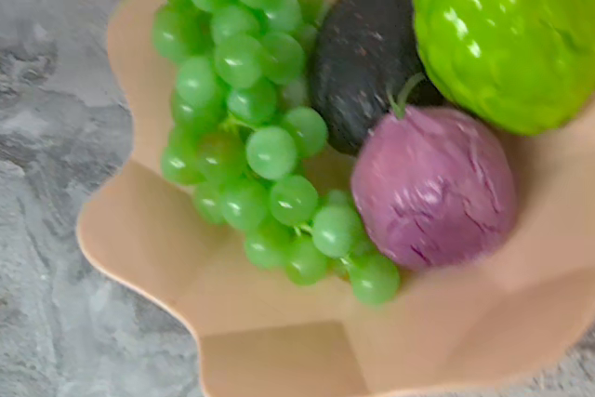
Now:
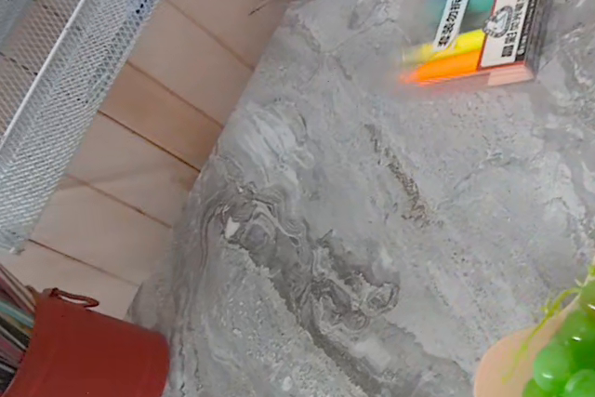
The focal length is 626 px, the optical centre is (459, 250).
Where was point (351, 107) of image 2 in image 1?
out of view
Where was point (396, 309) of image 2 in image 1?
[53, 76]
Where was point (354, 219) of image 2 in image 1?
[2, 5]
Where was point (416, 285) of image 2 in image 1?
[76, 48]
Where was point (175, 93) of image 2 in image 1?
out of view
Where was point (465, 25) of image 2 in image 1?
out of view
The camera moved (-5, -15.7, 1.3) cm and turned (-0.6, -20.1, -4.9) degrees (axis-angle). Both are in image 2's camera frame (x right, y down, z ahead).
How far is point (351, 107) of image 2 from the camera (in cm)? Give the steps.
Match in image 1: out of view, so can't triangulate
Estimated depth ~ 54.8 cm
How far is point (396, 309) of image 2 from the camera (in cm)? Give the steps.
Match in image 1: (53, 76)
Lens distortion: small, but non-square pixels can throw off triangulation
Estimated depth ~ 43.4 cm
